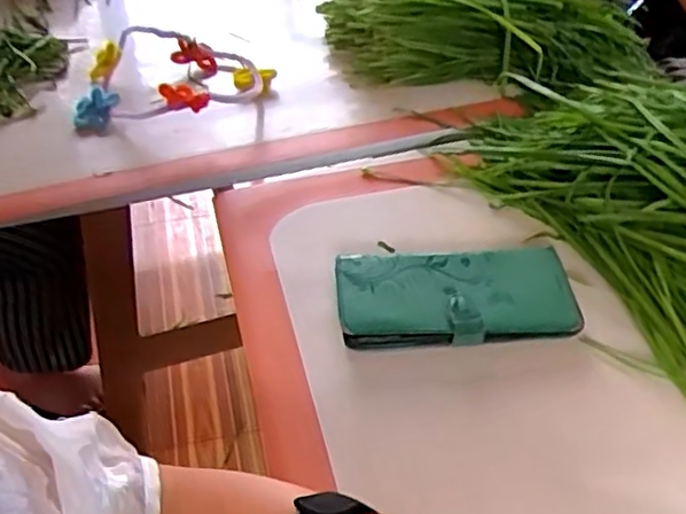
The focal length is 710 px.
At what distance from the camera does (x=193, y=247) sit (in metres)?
1.569

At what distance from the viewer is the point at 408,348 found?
47.4 cm

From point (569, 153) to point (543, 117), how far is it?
0.216 ft

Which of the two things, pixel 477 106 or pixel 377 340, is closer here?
pixel 377 340

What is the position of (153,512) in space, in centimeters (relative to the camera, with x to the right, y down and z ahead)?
(-9.2, 12.4, 34.6)

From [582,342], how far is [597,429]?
0.069 meters

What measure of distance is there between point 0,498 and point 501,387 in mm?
291

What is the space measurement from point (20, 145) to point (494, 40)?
1.487 ft

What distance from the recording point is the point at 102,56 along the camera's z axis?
692 millimetres

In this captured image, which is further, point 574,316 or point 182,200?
point 182,200

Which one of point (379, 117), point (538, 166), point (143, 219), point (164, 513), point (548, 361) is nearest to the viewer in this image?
point (164, 513)

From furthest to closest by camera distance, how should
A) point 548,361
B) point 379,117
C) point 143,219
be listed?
point 143,219 → point 379,117 → point 548,361

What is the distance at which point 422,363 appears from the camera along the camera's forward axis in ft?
1.543

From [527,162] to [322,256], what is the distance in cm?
17.9

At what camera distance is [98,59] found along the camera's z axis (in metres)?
0.699

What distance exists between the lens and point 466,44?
27.46 inches

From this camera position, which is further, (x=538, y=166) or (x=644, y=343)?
(x=538, y=166)

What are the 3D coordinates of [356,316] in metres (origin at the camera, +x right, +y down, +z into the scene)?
(0.009, 0.039, 0.468)

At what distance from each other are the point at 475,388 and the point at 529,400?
0.034 m

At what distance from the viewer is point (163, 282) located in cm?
153.5

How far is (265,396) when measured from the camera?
18.43 inches

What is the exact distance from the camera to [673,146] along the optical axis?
508 millimetres

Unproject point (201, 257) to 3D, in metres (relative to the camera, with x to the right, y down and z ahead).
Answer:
(-0.305, 0.001, 1.533)
